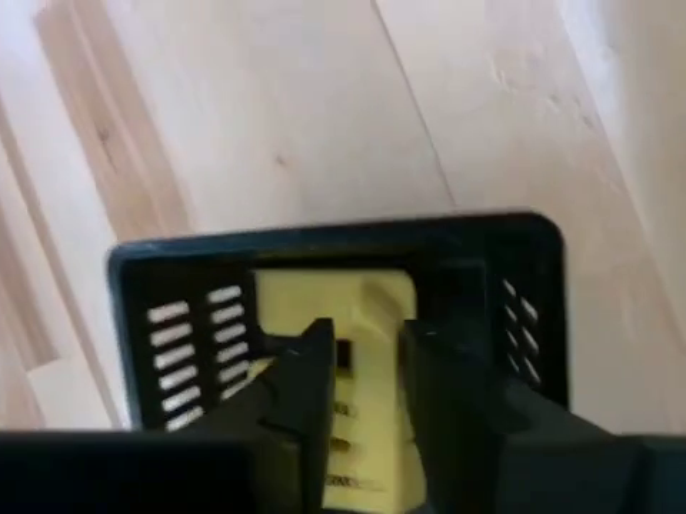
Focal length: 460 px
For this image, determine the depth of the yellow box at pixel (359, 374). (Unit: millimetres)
113 millimetres.

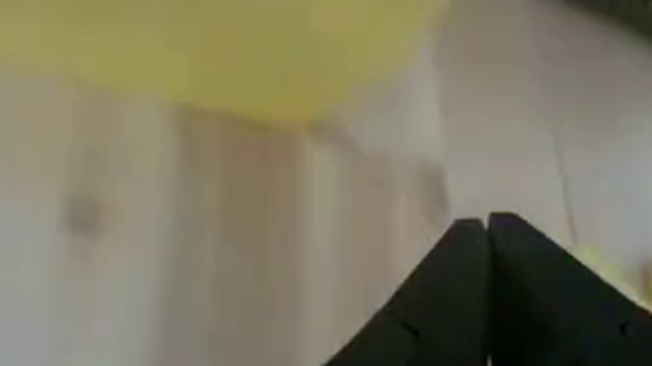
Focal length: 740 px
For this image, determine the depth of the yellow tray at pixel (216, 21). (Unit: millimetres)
171 millimetres.

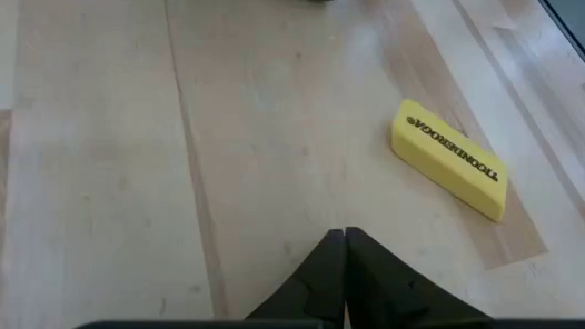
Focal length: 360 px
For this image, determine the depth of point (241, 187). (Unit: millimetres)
118 millimetres.

